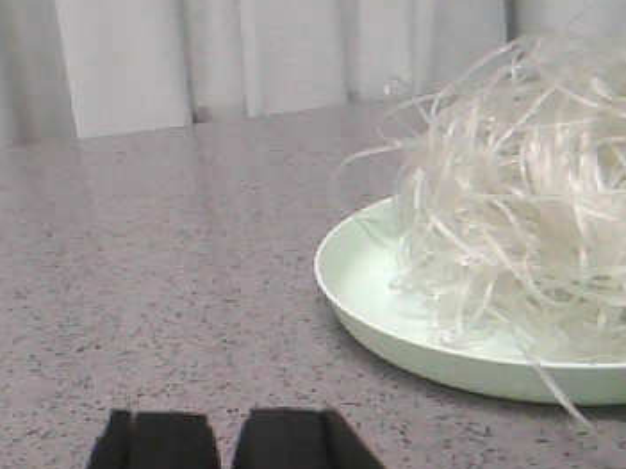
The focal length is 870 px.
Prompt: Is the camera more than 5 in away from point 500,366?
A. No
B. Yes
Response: B.

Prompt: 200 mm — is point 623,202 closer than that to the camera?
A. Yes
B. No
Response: B.

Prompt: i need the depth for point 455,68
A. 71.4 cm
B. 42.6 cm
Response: A.

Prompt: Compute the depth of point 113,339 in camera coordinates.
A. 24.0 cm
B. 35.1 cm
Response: B.

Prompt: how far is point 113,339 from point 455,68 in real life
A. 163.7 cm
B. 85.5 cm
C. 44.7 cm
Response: C.

